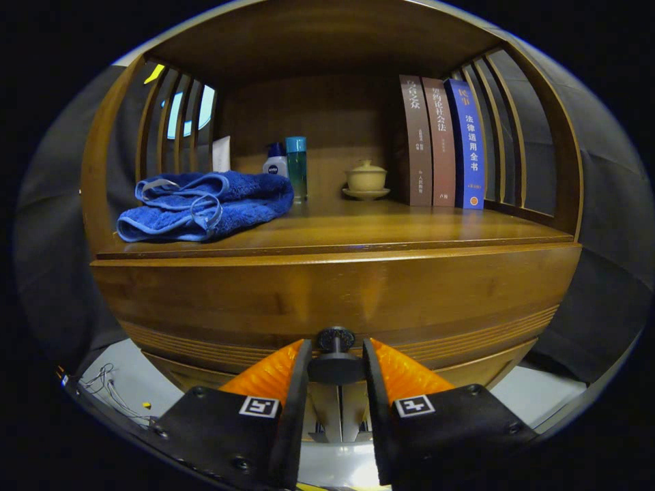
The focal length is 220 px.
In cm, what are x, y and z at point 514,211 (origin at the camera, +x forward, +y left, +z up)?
(23.3, -26.5, 6.1)

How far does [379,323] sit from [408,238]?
0.068 metres

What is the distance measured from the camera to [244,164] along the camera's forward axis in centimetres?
44.4

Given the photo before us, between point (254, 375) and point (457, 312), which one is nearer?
point (254, 375)

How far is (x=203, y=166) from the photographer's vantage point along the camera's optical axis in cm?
37.8

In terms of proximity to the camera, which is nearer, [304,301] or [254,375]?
[254,375]

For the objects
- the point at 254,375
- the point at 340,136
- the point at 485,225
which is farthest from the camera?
the point at 340,136

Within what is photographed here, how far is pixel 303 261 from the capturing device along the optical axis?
12.4cm

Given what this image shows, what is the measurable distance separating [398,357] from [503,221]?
0.216 metres

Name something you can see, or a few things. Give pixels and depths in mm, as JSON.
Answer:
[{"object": "bench", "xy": [374, 228], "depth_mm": 175}, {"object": "dark drawer knob", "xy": [336, 358], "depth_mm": 106}, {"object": "closed drawer", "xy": [333, 293], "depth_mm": 127}]

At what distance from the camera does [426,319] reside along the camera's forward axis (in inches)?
5.14

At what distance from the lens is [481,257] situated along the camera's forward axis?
0.391ft

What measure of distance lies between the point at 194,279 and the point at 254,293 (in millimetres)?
44

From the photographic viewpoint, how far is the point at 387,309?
0.129 metres

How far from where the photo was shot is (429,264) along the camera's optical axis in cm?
12.1

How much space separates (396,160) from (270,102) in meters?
0.322

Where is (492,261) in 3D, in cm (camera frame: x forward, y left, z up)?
(12.0, -11.0, -1.1)

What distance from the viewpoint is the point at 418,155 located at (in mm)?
285
